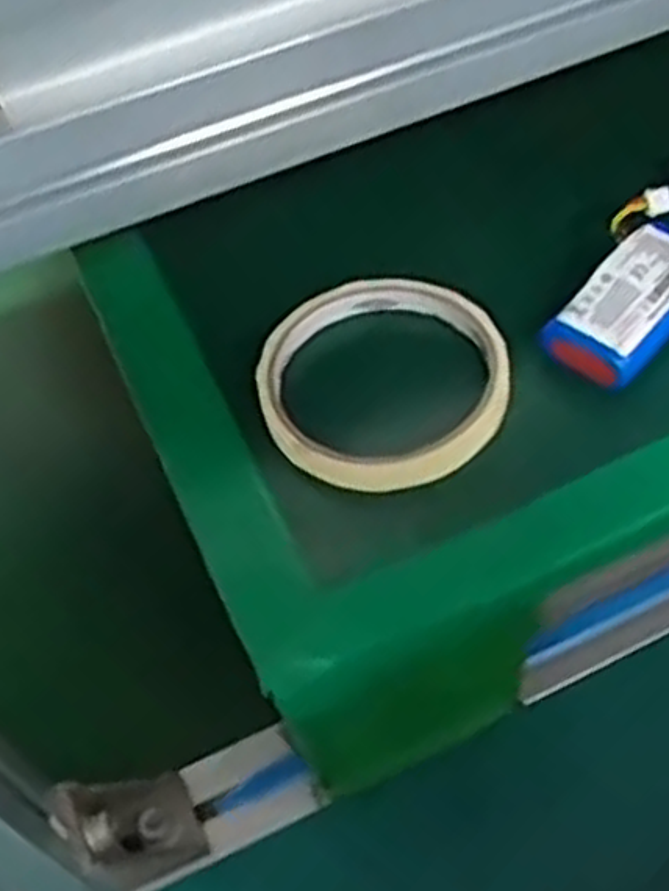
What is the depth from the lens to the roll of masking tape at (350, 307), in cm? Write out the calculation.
Edges: (255, 386), (512, 386)
True span parallel to the image plane ≈ 9.0 cm
Span in pixels = 512 - 255 = 257 px
Focal length ≈ 1060 px
Depth = focal length * true span / span in pixels = 1060 * 9.0 / 257 = 37.1 cm
